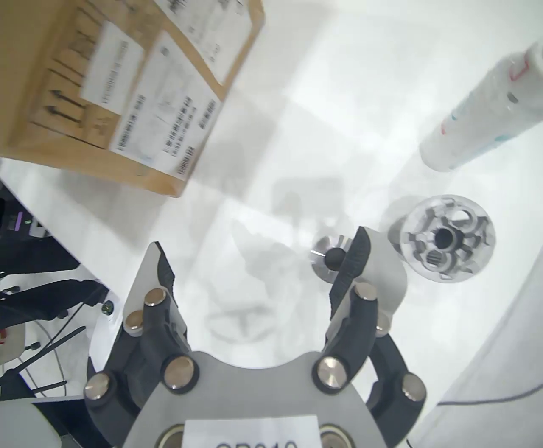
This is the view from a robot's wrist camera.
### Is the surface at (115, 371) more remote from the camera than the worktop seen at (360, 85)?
No

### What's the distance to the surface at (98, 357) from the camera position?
About 26.4 inches

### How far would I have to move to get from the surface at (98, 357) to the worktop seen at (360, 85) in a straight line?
About 39.6 inches

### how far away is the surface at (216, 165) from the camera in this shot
About 9.5 inches

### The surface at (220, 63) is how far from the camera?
About 7.9 inches

